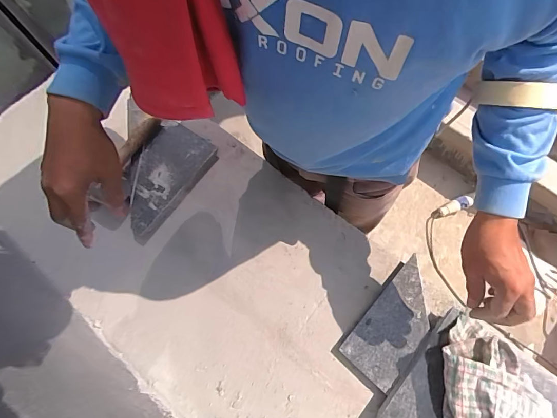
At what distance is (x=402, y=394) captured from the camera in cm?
51.2

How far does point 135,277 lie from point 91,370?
0.241 meters

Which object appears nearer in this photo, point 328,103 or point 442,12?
point 442,12

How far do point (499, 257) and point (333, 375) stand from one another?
32.6cm

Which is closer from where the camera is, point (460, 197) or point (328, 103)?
point (328, 103)

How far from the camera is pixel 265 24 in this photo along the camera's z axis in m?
0.247

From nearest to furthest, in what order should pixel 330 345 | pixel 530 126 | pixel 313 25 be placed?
pixel 313 25 → pixel 530 126 → pixel 330 345

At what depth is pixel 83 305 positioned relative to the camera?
651 mm

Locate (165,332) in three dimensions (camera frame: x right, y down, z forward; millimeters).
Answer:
(-191, 211, 627)

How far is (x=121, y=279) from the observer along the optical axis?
2.415 feet

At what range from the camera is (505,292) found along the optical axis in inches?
14.67

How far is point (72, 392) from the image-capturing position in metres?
0.444

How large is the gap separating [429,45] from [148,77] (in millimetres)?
205

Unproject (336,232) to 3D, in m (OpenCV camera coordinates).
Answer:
(0.109, 0.044, 0.655)

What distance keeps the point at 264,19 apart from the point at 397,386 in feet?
1.709

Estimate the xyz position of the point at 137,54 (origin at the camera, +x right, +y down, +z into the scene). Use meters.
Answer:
(-0.101, -0.112, 0.269)

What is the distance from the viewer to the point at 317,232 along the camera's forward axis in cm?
66.1

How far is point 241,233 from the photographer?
0.672 m

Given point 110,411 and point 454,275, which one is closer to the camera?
point 110,411

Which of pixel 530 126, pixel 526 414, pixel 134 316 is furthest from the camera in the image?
pixel 134 316

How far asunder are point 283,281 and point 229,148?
29.7cm

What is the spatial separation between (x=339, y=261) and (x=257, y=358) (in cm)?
21.4

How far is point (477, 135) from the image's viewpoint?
1.314ft
